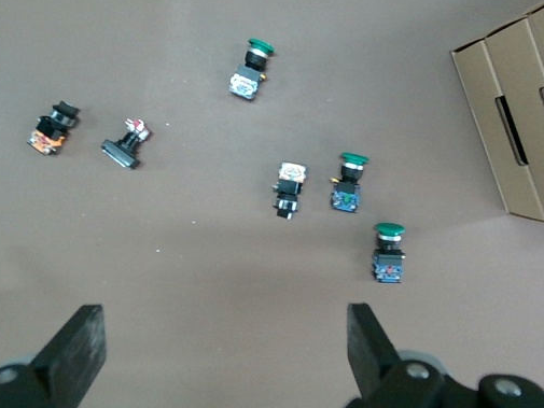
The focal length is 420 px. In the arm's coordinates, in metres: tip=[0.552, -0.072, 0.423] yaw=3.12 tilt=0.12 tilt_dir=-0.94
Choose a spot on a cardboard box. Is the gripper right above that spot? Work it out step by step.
Cardboard box: at (527, 75)
Going straight down, the gripper lands at: (266, 205)
Gap right in the image ≈ 0.280 m
Gap up in the image ≈ 0.147 m
Image right, in the arm's axes = (cos(yaw), sin(yaw)) = (cos(3.12), sin(3.12)) = (-1.000, 0.022)
Image up, in the arm's axes = (-sin(yaw), cos(yaw)) = (-0.022, -1.000)
Move = gap right · image right + gap up · image up = 0.280 · (-1.000, 0.022) + 0.147 · (-0.022, -1.000) = (-0.283, -0.141) m
Goal = tip + move = (0.552, -0.072) + (-0.283, -0.141) = (0.269, -0.213) m
Distance to move = √((-0.283)² + (-0.141)²) = 0.316 m
Lined up (within 0.02 m)? 0.316 ≥ 0.02, so no
